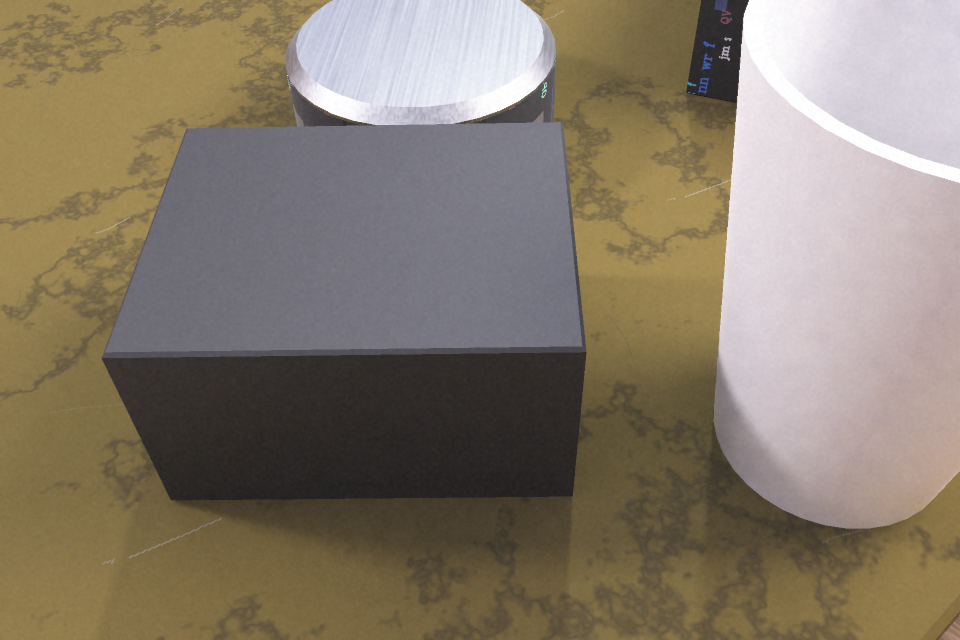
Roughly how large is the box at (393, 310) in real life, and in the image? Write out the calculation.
Actual size ≈ 9.2 cm
Edge pixels: (118, 313), (581, 309)
Size in the image = √((581 − 118)² + (313 − 309)²) = 463 px
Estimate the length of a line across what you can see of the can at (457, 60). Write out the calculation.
Actual size ≈ 8.2 cm
Edge pixels: (286, 63), (555, 59)
Size in the image = √((555 − 286)² + (63 − 59)²) = 269 px
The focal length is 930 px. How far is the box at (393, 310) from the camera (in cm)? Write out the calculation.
Distance from the camera = focal length × actual size ÷ size in the image = 930 × 9.2 ÷ 463 = 18.5 cm
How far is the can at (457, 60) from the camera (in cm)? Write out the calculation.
Distance from the camera = focal length × actual size ÷ size in the image = 930 × 8.2 ÷ 269 = 28.3 cm
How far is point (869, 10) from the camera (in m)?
0.183
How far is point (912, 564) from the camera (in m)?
0.201
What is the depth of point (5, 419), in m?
0.234
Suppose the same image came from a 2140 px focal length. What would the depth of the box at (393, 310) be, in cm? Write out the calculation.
Distance from the camera = focal length × actual size ÷ size in the image = 2140 × 9.2 ÷ 463 = 42.5 cm
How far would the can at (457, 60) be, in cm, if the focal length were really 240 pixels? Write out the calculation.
Distance from the camera = focal length × actual size ÷ size in the image = 240 × 8.2 ÷ 269 = 7.3 cm
